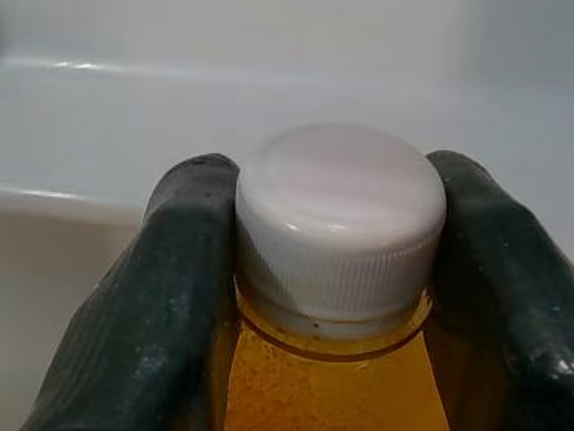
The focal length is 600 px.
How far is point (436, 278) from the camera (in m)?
0.081
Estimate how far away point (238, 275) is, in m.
0.081
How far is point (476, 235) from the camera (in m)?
0.071
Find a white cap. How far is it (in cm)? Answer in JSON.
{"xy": [341, 204], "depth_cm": 7.4}
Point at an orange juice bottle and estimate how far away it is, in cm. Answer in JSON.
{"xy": [335, 421], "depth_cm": 8.8}
